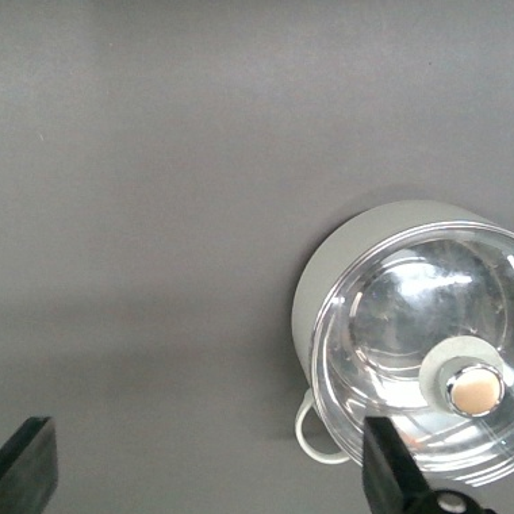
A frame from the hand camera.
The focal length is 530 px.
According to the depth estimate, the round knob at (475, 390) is 16 inches from the camera.
